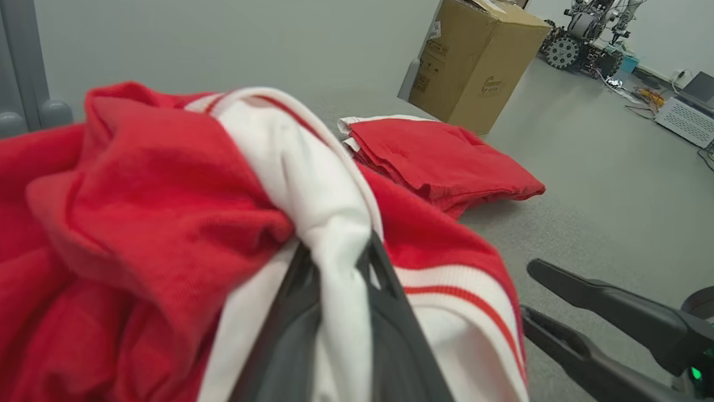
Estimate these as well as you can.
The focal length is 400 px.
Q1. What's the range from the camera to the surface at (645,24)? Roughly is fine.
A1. 3.02 m

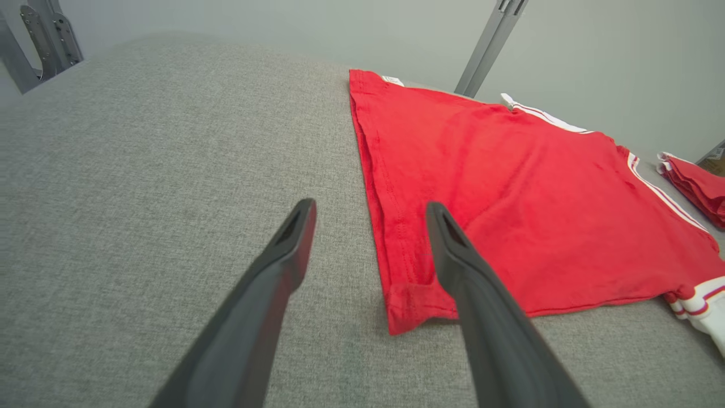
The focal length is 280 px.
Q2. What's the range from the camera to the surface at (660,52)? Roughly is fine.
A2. 0.64 m

